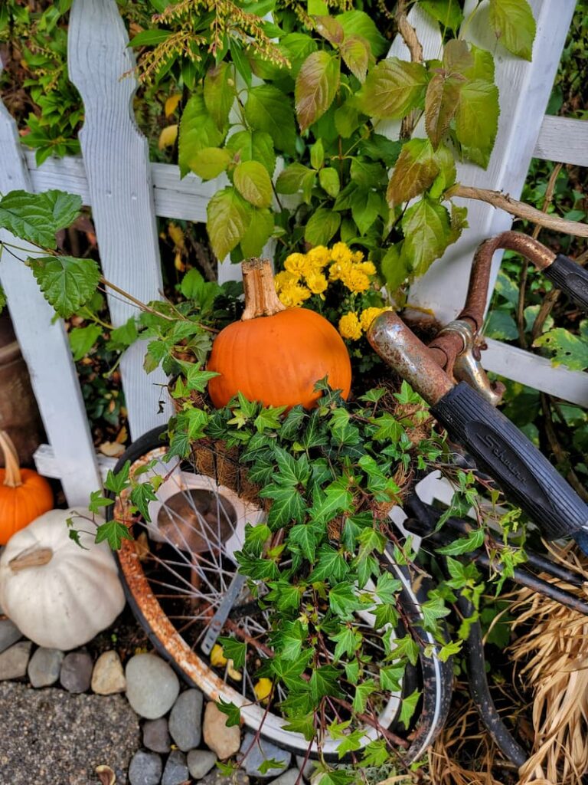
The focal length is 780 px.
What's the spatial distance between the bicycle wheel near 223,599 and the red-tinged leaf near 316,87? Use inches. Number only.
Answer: 29.6
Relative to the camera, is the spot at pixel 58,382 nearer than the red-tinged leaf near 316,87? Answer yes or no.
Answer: No.
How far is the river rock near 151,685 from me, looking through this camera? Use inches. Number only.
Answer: 49.8
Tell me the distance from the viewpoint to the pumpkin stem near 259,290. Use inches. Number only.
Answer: 33.0
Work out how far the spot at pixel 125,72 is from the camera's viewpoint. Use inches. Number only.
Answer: 38.0
